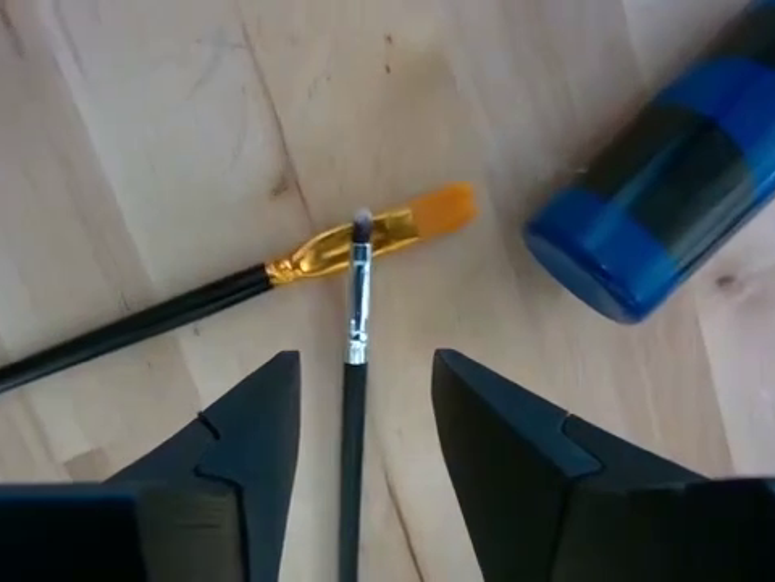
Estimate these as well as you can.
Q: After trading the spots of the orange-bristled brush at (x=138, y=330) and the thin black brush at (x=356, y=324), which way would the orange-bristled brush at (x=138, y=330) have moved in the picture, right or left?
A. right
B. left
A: A. right
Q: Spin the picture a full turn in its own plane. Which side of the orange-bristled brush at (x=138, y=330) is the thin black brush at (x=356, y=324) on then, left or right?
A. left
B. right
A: B. right
